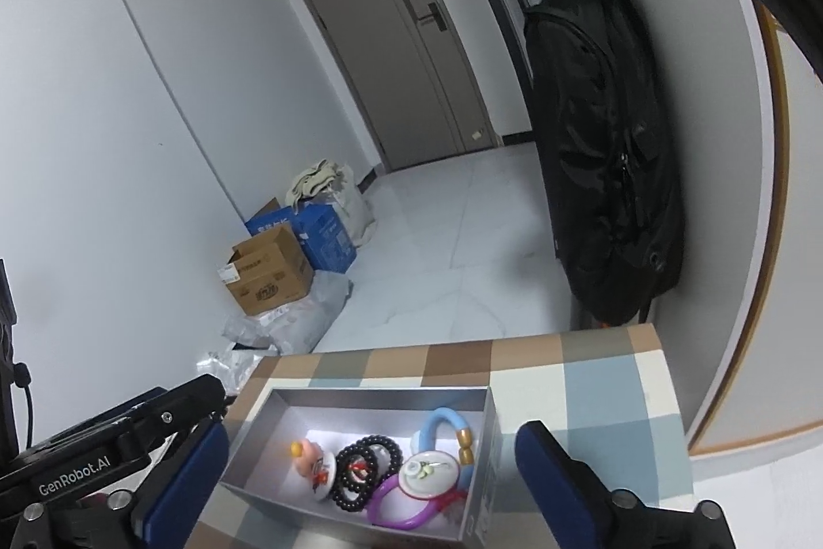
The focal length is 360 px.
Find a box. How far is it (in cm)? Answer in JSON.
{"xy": [266, 273], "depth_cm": 113.9}
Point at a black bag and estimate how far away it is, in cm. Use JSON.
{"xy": [611, 175], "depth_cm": 28.7}
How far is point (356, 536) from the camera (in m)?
0.19
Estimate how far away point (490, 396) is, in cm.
20.0
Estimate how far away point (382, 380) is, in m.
0.34
